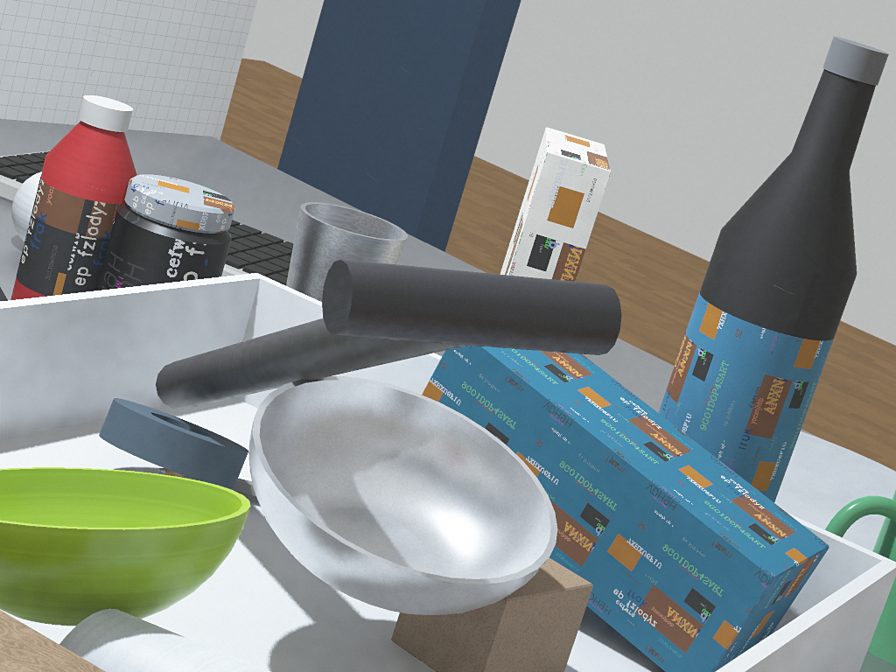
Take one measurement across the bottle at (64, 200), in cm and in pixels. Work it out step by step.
Actual size ≈ 4.9 cm
Edge pixels: (37, 193), (116, 213)
Size in pixels = sqrt((116 - 37)^2 + (213 - 193)^2) = 81 px
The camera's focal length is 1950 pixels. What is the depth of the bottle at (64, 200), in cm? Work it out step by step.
Distance from the camera = focal length * actual size / size in pixels = 1950 * 4.9 / 81 = 118.0 cm
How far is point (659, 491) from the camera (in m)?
0.91
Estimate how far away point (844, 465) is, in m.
1.34
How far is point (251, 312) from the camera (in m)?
1.12
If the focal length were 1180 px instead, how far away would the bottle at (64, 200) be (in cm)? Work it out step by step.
Distance from the camera = focal length * actual size / size in pixels = 1180 * 4.9 / 81 = 71.4 cm
